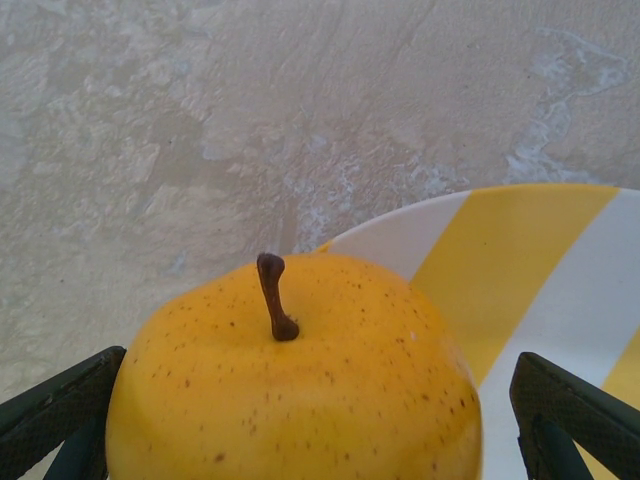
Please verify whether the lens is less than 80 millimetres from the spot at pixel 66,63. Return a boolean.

false

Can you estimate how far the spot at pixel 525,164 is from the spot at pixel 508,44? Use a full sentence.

A straight line from the spot at pixel 508,44 to the spot at pixel 525,164 would be 42 millimetres long.

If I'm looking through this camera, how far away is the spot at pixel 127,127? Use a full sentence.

From the look of it, the spot at pixel 127,127 is 154 millimetres from the camera.

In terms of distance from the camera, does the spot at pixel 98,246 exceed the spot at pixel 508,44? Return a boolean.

true

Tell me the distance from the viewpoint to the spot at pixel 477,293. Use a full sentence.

The image puts the spot at pixel 477,293 at a depth of 123 millimetres.

